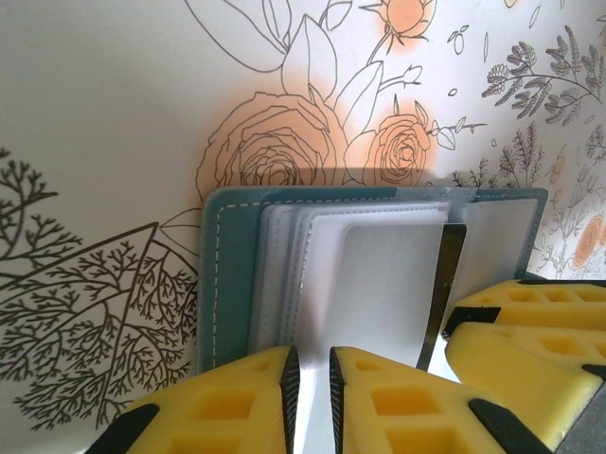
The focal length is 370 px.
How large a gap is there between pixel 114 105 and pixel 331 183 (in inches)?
2.09

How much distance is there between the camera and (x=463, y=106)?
0.119 meters

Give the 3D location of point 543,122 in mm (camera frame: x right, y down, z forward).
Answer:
(101, -45, 155)

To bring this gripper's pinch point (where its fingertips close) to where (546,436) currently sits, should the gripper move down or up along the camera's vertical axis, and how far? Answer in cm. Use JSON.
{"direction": "down", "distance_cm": 2.2}

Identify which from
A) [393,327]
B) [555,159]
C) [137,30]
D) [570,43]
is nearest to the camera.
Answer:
[137,30]

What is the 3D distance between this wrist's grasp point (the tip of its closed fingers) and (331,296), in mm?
17

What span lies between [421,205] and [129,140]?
0.075 metres

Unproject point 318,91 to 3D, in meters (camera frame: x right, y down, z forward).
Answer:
(0.003, -0.032, 0.085)

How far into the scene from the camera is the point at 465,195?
12.8 centimetres

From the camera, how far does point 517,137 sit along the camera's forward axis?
0.480 feet

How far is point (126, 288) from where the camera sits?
0.074 meters

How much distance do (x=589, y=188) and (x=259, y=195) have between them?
0.744ft

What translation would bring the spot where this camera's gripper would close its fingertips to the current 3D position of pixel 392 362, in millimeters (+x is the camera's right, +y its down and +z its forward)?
(17, -5, -15)

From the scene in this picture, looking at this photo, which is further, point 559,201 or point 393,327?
point 559,201

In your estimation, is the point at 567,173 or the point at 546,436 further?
the point at 567,173

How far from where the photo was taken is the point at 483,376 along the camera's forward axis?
0.114 m

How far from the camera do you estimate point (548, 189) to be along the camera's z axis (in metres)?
0.182

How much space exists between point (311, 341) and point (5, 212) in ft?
0.227

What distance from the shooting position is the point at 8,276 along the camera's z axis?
6.1cm

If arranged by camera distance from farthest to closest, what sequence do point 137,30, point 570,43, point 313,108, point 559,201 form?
point 559,201 > point 570,43 > point 313,108 > point 137,30

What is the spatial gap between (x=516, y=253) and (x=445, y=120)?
0.081 metres

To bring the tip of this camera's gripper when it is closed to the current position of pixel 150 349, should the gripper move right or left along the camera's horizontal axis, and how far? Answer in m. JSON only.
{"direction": "left", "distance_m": 0.036}

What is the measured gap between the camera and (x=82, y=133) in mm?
61

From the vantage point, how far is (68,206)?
0.206 feet

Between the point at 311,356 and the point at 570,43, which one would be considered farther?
the point at 570,43

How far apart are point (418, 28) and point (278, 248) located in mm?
69

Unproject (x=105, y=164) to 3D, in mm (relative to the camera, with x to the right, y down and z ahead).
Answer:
(-35, -11, 64)
